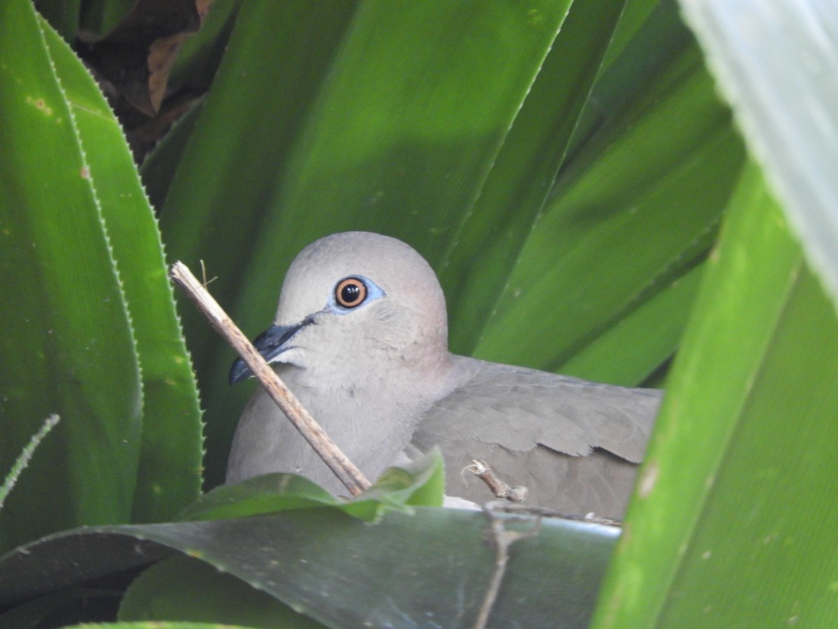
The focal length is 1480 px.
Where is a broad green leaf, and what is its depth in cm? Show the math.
Position in the image: (144, 302)
Endpoints: (43, 24), (184, 504)
Size in the image = sqrt((184 - 43)**2 + (504 - 24)**2) = 500 px
Physical size ~ 10.2 cm
Distance = focal length * physical size / size in the image = 1480 * 10.2 / 500 = 30.2 cm
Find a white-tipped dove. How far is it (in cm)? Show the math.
Position in the image: (428, 389)
Endpoints: (264, 332), (636, 463)
Size in the image = sqrt((636 - 264)**2 + (463 - 332)**2) = 394 px
Physical size ~ 10.0 cm
Distance = focal length * physical size / size in the image = 1480 * 10.0 / 394 = 37.6 cm
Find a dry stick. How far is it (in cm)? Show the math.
Position in the image: (269, 381)
Endpoints: (172, 265), (362, 490)
Size in the image = sqrt((362 - 172)**2 + (490 - 265)**2) = 294 px
Physical size ~ 5.5 cm
Distance = focal length * physical size / size in the image = 1480 * 5.5 / 294 = 27.7 cm
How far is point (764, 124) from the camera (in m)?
0.167
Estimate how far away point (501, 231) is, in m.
0.369
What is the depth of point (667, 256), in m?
0.394
